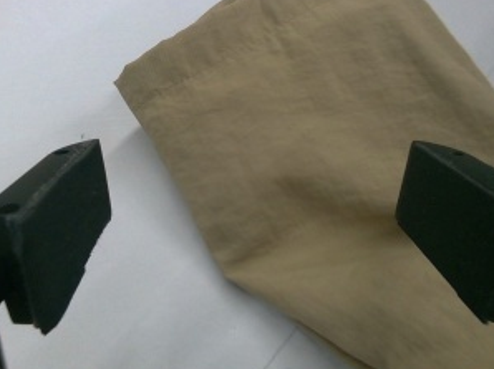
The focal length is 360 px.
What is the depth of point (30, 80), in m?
0.219
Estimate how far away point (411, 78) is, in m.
0.147
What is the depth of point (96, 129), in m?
0.207
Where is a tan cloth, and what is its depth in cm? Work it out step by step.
Pixel: (285, 98)
Opposite edges: (263, 297), (486, 81)
Apparent size = √((486 − 263)² + (297 − 81)²) = 310 px
Real size ≈ 13.0 cm
Distance = focal length × real size ÷ apparent size = 360 × 13.0 ÷ 310 = 15.1 cm
